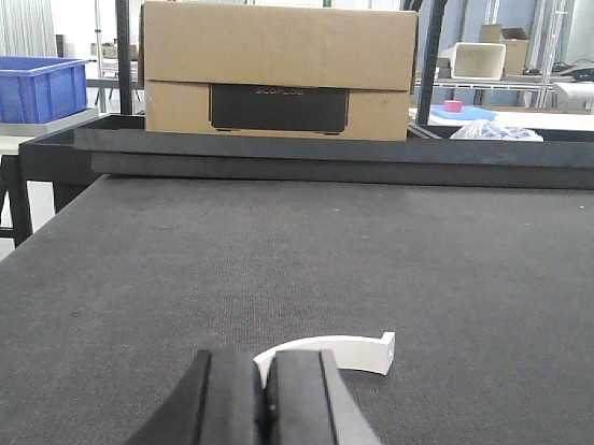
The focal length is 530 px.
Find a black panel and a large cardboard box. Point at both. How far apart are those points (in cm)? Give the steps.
Black panel: pixel (278, 108), depth: about 91.6 cm
Large cardboard box: pixel (278, 48), depth: about 88.8 cm
Gap across the image: about 9.1 cm
Depth gap = 91.6 - 88.8 = 2.8 cm
Straight-line distance = sqrt(gap across the image^2 + depth gap^2) = sqrt(9.1^2 + 2.8^2) = 9.5 cm
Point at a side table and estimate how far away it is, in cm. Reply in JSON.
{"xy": [13, 142], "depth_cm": 131.8}
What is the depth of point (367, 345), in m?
0.39
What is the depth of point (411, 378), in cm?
39.2
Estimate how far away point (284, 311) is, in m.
0.48
